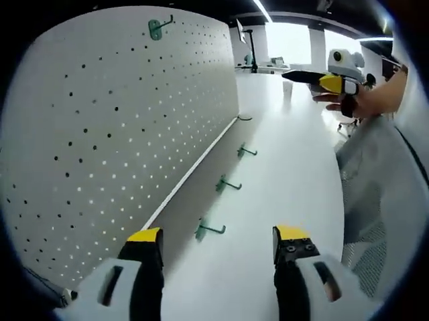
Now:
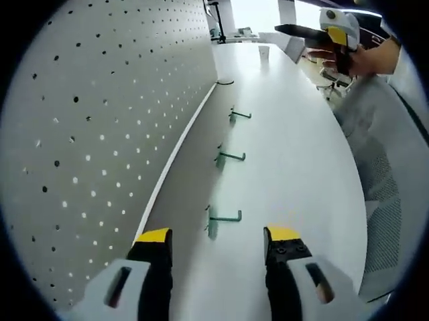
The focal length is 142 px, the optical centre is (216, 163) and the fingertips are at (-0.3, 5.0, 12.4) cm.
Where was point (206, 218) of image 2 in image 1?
[197, 225]
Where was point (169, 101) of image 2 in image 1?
[190, 132]
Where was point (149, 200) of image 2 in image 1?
[153, 214]
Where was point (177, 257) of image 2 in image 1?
[167, 257]
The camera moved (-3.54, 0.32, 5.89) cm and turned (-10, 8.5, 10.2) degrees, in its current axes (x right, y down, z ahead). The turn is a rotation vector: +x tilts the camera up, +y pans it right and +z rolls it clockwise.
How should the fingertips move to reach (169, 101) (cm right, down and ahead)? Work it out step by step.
In image 1: (190, 132)
Lens distortion: too large to triangulate
Depth by eye ≈ 21.2 cm
Right of the camera ≈ -7.8 cm
Down from the camera ≈ -10.4 cm
Offset = (right, down, depth) − fingertips = (-7.8, -10.4, 21.2) − (-0.3, 5.0, 12.4) = (-7.5, -15.4, 8.8) cm
Between the fingers? no
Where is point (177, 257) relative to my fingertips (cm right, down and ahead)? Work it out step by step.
In image 1: (167, 257)
Lens distortion: too large to triangulate
Depth by eye ≈ 14.7 cm
Right of the camera ≈ -5.0 cm
Down from the camera ≈ 12.1 cm
Offset = (right, down, depth) − fingertips = (-5.0, 12.1, 14.7) − (-0.3, 5.0, 12.4) = (-4.7, 7.1, 2.3) cm
Between the fingers? no
